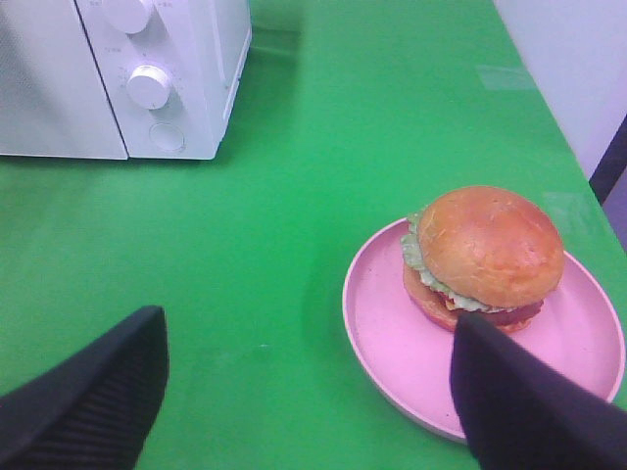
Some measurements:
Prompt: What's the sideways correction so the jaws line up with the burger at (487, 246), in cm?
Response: About 12.5 cm right, I think.

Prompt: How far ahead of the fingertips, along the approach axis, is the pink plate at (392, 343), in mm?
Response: Approx. 216 mm.

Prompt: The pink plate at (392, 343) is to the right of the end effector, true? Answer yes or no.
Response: Yes.

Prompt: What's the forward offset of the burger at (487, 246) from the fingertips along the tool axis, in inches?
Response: Around 8.2 in to go.

